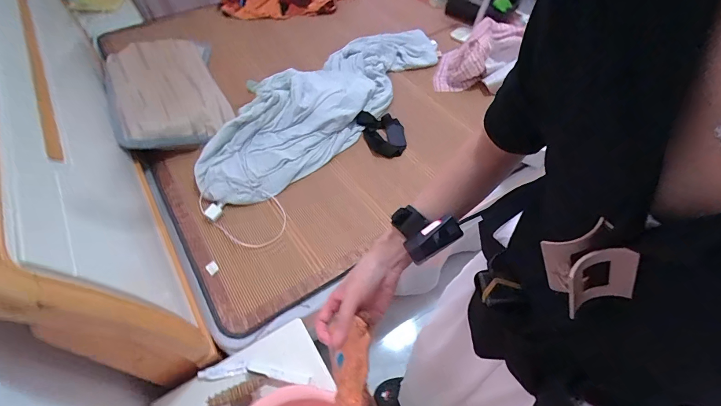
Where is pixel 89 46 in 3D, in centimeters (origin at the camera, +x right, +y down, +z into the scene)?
(-146.9, -84.6, 190.9)

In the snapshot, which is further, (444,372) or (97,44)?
(97,44)

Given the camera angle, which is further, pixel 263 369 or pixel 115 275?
pixel 115 275

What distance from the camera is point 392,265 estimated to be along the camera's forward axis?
45.3 centimetres

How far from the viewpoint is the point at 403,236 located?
43.9cm

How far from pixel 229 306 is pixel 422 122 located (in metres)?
0.98

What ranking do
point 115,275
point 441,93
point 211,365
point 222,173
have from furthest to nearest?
point 441,93, point 222,173, point 115,275, point 211,365

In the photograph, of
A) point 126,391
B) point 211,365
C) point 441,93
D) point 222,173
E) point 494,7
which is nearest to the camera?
point 126,391

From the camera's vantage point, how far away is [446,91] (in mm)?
1473

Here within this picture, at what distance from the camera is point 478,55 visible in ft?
4.73

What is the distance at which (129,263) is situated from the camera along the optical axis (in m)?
1.01

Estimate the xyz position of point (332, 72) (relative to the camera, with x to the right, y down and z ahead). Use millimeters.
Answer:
(-116, -547, 1479)

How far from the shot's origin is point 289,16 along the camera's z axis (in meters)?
2.31

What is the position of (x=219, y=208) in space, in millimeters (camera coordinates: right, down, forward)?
(-457, 19, 1143)

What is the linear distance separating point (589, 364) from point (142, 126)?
4.685 feet

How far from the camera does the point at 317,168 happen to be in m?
1.26

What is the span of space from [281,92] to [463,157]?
1.06 meters

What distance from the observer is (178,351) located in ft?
2.42

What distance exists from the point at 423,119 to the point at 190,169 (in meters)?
0.92

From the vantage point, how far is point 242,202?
3.833 feet

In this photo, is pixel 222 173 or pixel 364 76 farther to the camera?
pixel 364 76

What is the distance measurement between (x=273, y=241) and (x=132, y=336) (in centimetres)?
48.9

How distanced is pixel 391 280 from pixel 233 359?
60.4cm
